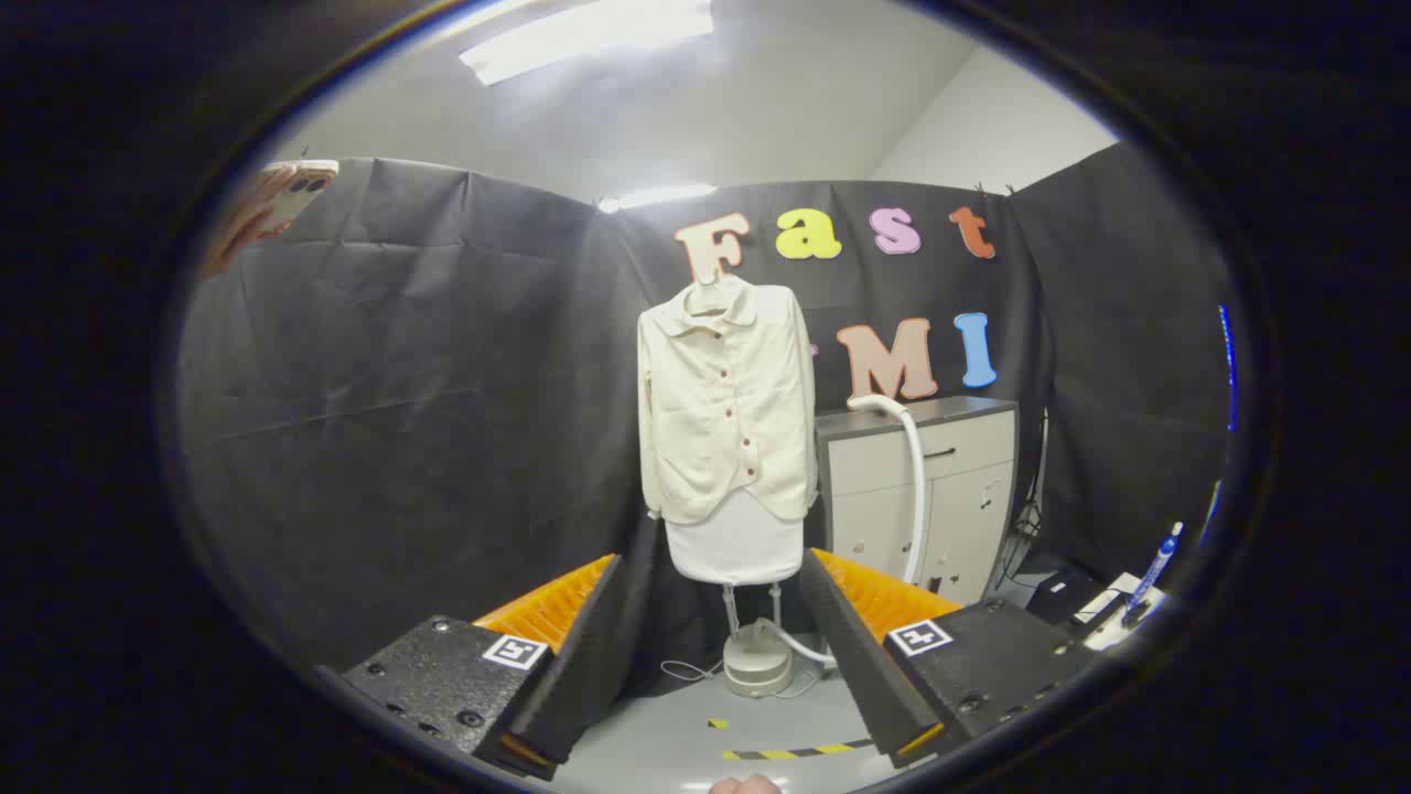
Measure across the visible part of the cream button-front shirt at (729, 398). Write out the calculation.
True span ≈ 41.2 cm
Edges: (638, 402), (813, 396)
Apparent span = √((813 − 638)² + (402 − 396)²) = 175 px
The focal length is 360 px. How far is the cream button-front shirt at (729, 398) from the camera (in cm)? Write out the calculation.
Distance from the camera = focal length × true span / apparent span = 360 × 41.2 / 175 = 84.8 cm
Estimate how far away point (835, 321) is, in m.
1.096
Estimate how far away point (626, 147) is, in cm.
110.4
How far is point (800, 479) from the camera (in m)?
0.758
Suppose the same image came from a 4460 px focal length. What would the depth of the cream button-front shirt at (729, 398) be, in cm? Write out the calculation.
Distance from the camera = focal length × true span / apparent span = 4460 × 41.2 / 175 = 1050.0 cm
